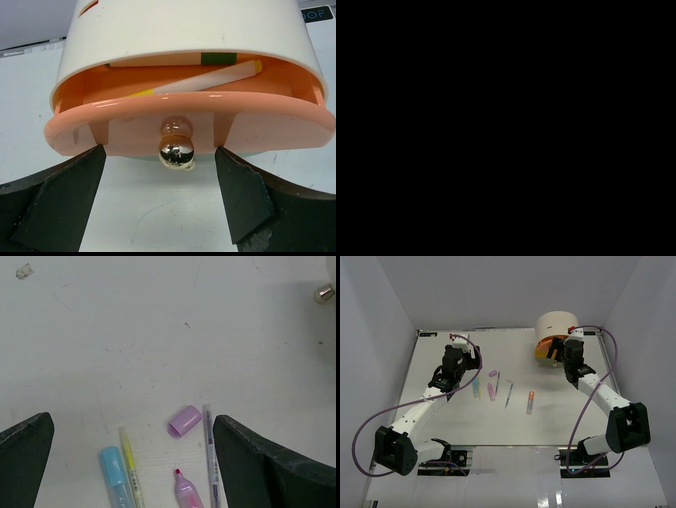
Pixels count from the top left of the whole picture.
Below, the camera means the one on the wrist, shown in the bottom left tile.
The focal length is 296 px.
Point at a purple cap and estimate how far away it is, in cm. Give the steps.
Position in the image: (184, 421)
Opposite edges: (170, 434), (197, 411)
Span in pixels = sqrt((197 - 170)^2 + (434 - 411)^2) = 35 px
Real span: about 4.6 cm
Depth = focal length * real span / span in pixels = 296 * 4.6 / 35 = 38.9 cm
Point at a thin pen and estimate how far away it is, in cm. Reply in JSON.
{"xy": [210, 463], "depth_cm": 36.5}
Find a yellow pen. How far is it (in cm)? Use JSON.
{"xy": [137, 498], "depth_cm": 34.3}
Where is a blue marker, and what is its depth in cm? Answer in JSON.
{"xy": [119, 499], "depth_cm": 33.6}
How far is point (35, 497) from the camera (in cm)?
12.9
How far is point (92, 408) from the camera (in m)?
0.385
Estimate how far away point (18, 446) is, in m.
0.112
